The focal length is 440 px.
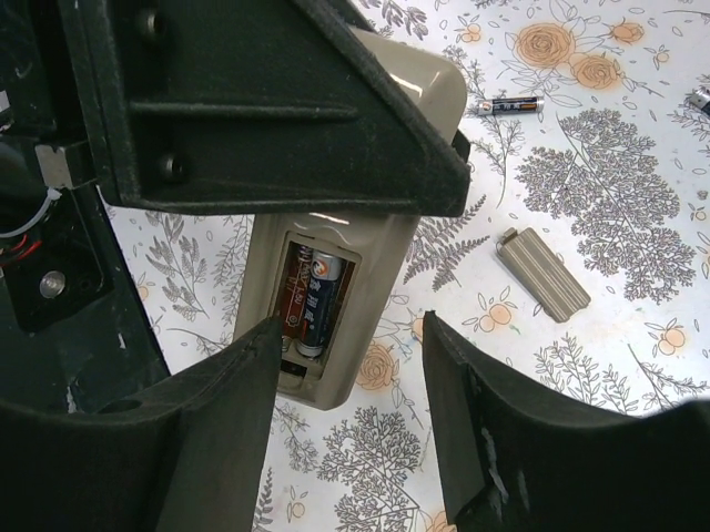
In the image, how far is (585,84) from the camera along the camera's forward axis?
292 millimetres

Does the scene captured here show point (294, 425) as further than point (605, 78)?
No

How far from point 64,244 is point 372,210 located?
0.298 m

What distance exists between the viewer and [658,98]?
0.281m

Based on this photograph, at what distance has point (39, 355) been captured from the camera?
0.974 feet

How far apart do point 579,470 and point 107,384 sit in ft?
1.009

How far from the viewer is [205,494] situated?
0.246 feet

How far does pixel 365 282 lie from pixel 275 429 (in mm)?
163

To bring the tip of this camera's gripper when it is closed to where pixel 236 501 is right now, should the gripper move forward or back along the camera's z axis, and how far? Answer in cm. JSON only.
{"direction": "back", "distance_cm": 5.5}

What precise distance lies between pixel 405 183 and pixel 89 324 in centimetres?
28.2

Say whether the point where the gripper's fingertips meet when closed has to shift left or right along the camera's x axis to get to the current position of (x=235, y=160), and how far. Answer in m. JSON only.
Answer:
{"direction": "left", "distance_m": 0.027}

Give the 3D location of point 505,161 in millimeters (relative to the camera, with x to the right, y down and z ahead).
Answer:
(98, -72, 285)

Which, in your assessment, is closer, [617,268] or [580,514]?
[580,514]

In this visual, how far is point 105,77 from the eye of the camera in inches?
3.36

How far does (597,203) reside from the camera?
0.268 m

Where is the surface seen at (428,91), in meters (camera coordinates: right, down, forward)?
(0.018, -0.043, 0.105)

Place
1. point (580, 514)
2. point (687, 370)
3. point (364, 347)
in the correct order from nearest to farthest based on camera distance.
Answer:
1. point (580, 514)
2. point (364, 347)
3. point (687, 370)

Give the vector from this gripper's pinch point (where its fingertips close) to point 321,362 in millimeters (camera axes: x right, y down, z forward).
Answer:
(-11, 14, 7)

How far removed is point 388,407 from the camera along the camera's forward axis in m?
0.253

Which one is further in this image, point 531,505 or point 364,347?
point 364,347

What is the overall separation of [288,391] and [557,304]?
0.556ft

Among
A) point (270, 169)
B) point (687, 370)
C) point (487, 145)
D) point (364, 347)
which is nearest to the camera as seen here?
point (270, 169)

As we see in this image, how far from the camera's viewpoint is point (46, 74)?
8.7cm

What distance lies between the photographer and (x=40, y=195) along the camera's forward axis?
0.312 metres

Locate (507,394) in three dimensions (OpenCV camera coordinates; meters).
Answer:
(0.029, 0.023, 0.082)

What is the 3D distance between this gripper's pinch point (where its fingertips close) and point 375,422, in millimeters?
124

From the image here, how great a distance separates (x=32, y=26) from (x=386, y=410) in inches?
8.93
